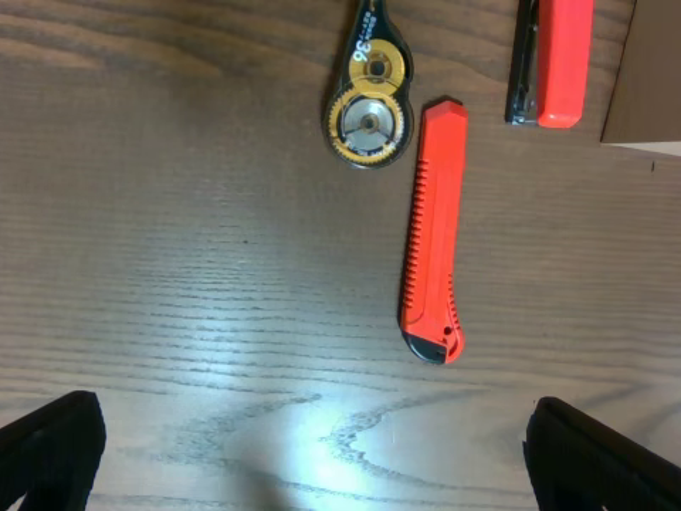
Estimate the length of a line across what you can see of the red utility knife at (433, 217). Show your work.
True span ≈ 14.5 cm
Endpoints: (431, 362), (436, 105)
Apparent span = √((436 - 431)² + (362 - 105)²) = 257 px
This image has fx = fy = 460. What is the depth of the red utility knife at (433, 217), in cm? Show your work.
Depth = focal length · true span / apparent span = 460 · 14.5 / 257 = 26.0 cm
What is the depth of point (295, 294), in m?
0.269
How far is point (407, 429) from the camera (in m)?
0.297
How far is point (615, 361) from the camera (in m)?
0.303
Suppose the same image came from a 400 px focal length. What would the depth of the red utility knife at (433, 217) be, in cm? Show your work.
Depth = focal length · true span / apparent span = 400 · 14.5 / 257 = 22.6 cm
